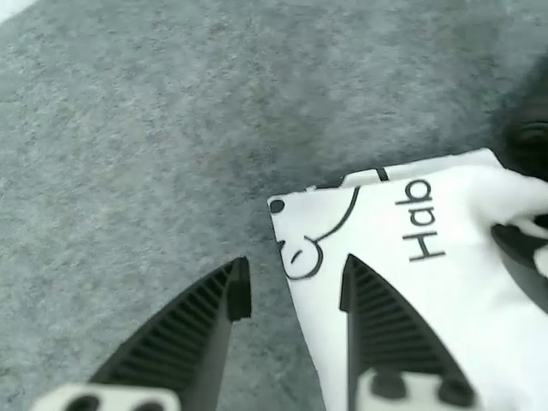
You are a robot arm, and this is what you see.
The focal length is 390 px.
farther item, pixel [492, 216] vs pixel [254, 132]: pixel [254, 132]
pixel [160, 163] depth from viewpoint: 25.2 centimetres
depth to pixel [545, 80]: 23.5 centimetres
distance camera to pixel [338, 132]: 25.2 centimetres
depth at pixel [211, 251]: 24.0 centimetres
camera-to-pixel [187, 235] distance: 24.2 centimetres
